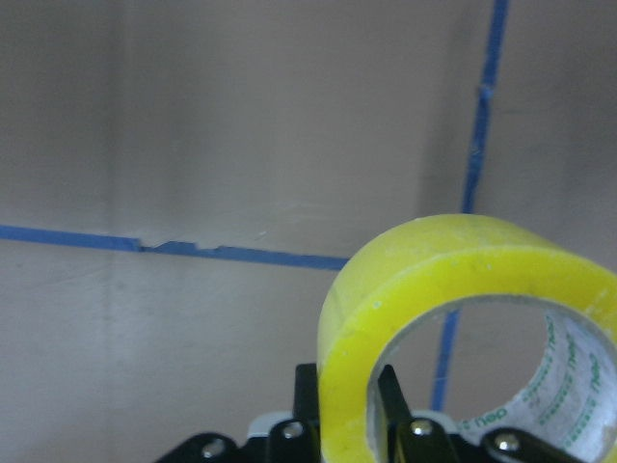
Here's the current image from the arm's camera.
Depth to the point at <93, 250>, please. Roughly 31.5 centimetres
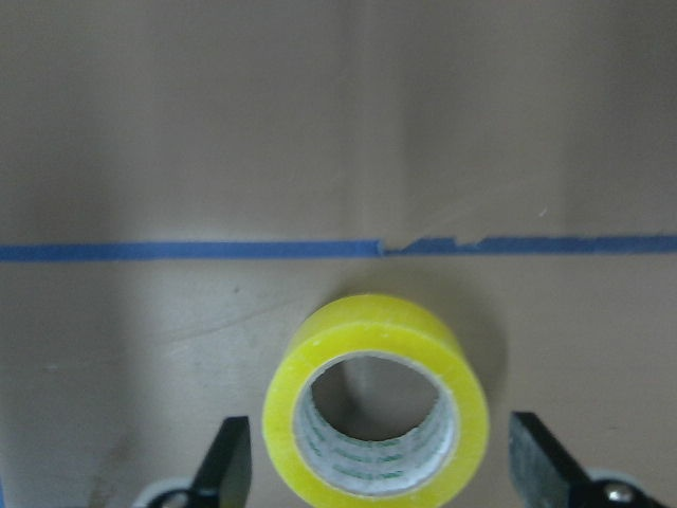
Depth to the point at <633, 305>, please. Roughly 27.1 centimetres
